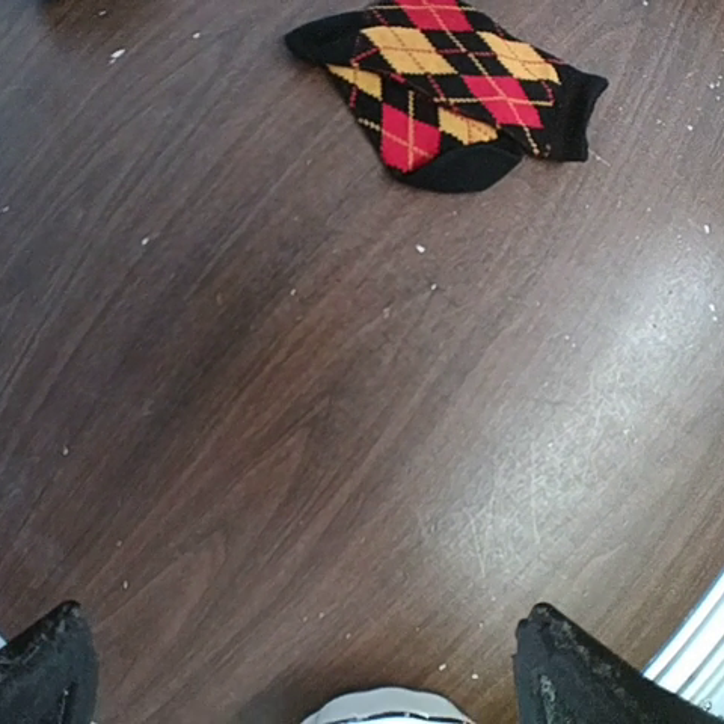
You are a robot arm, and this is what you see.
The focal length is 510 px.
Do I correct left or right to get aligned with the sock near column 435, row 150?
right
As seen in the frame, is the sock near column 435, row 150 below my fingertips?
no
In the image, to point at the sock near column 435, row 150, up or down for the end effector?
up
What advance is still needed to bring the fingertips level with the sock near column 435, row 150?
8.6 inches
